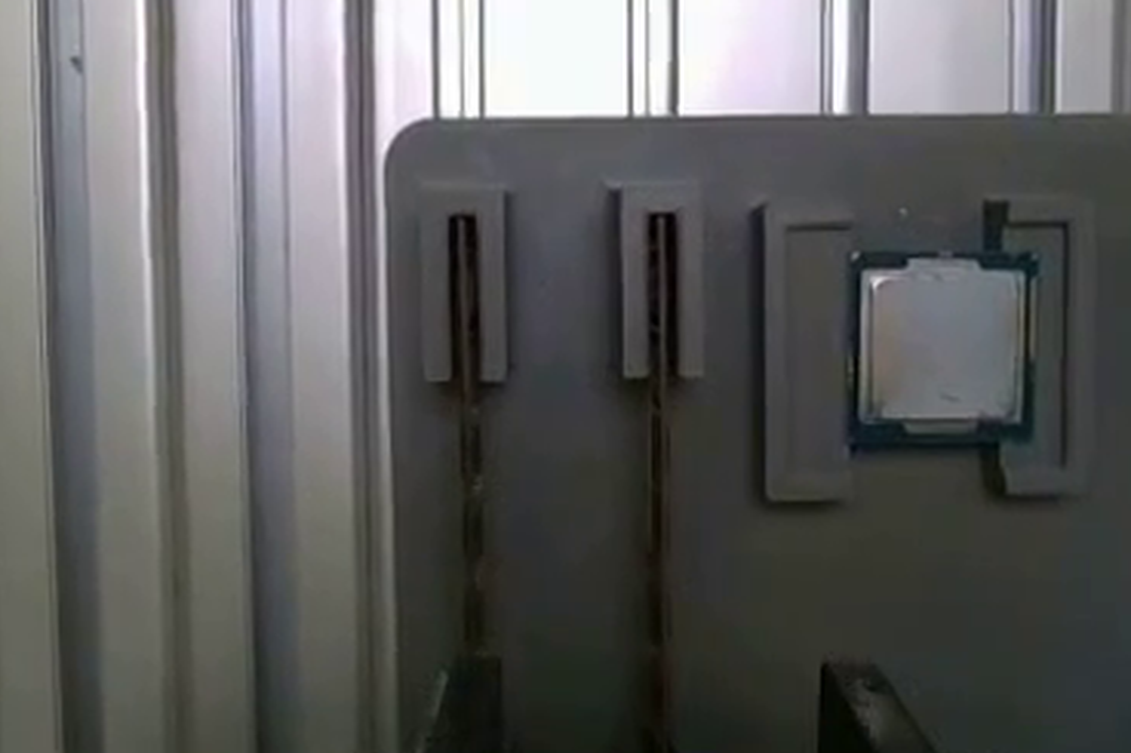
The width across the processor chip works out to 34 mm.
